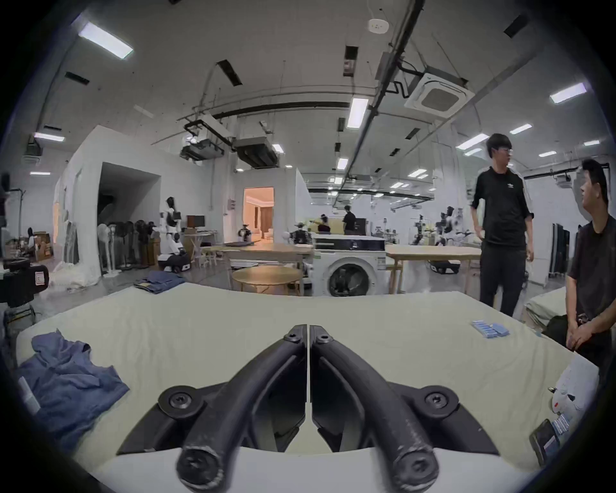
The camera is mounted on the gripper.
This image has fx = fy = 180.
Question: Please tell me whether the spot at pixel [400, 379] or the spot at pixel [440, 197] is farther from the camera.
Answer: spot at pixel [440, 197]

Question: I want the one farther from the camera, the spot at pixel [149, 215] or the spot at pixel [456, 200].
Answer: spot at pixel [456, 200]

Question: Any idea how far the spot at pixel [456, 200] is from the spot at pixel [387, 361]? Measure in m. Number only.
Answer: 7.00

